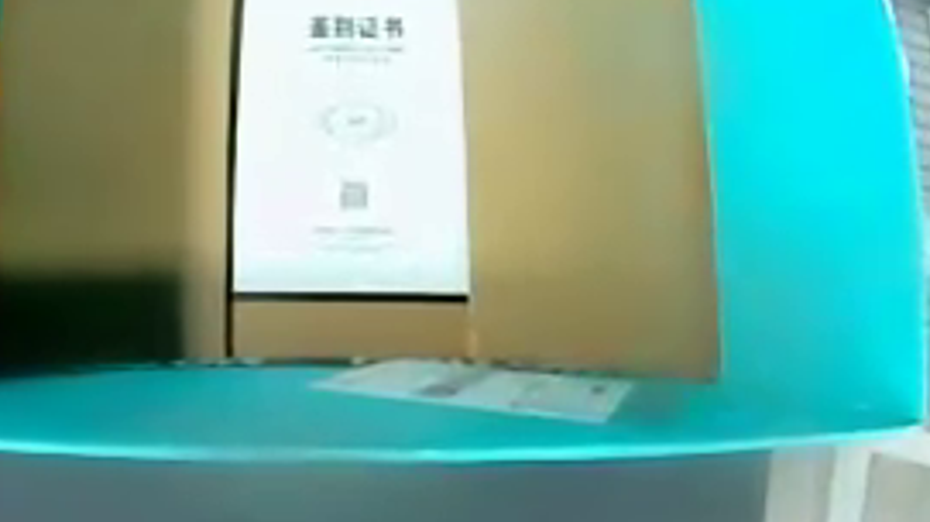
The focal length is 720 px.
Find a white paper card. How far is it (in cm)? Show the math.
Location: (348, 180)
Endpoints: (235, 137), (465, 137)
Apparent size = 465 - 235 = 230 px
Real size ≈ 11.3 cm
Distance = focal length · real size / apparent size = 720 · 11.3 / 230 = 35.4 cm
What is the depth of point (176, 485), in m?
0.348
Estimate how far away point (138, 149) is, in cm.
34.3
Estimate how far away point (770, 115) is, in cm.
28.5
